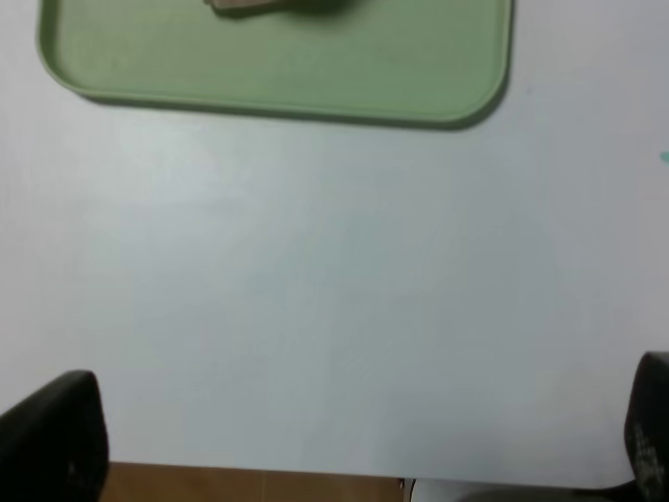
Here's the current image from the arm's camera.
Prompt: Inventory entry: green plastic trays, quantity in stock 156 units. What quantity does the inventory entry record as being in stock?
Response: The inventory entry records 156 units in stock.

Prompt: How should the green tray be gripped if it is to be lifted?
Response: It should be gripped firmly by its raised rim and kept level so that its contents do not slide.

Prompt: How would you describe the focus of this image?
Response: The image is somewhat soft, with little fine detail visible.

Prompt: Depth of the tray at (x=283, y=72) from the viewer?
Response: 37.5 cm, roughly.

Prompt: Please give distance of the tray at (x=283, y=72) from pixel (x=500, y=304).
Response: I'd say 18.5 cm.

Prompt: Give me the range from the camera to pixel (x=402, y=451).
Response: Around 36.4 cm.

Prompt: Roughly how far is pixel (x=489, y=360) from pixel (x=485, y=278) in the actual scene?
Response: 4.7 cm or so.

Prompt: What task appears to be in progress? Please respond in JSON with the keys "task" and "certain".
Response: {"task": "unclear; possibly handling an item in or near a tray on a table", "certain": false}

